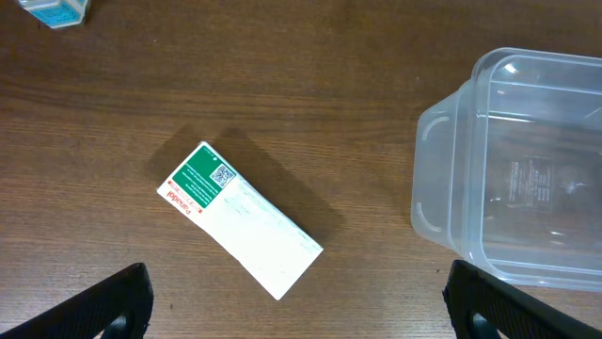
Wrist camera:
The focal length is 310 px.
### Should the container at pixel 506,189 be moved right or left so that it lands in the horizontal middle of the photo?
Left.

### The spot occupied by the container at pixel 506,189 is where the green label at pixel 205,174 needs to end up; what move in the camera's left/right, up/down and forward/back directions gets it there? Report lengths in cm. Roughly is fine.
Right by 25 centimetres / down by 1 centimetre / forward by 5 centimetres.

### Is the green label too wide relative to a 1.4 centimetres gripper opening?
Yes.

